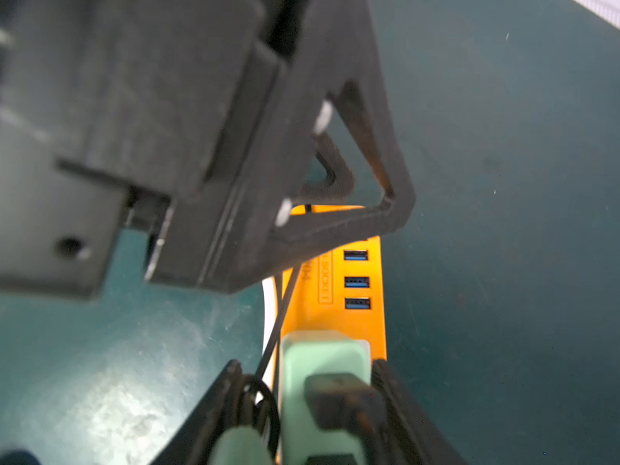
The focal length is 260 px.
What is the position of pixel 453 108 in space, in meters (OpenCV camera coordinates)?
(0.110, -0.089, 0.202)

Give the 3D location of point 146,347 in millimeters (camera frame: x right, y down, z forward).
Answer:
(-96, 63, 151)

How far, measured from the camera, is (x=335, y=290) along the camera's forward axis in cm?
11.9

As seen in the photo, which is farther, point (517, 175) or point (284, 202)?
point (517, 175)

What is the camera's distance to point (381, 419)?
6.3 centimetres

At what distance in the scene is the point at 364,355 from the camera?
0.078m

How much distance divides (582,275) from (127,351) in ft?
0.939

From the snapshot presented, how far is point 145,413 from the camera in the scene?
5.63 inches

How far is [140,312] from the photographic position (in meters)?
0.155

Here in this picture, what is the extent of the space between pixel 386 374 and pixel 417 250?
0.361 feet

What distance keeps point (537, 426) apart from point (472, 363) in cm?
4.3

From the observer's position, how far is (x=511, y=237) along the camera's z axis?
0.584 feet

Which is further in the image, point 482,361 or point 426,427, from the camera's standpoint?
point 482,361

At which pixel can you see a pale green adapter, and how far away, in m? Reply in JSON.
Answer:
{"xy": [324, 362], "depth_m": 0.076}

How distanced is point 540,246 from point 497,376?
85mm

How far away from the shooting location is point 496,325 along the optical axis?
163 mm

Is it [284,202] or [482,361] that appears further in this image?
[482,361]

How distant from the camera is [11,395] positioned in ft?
0.464

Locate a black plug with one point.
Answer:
(341, 398)
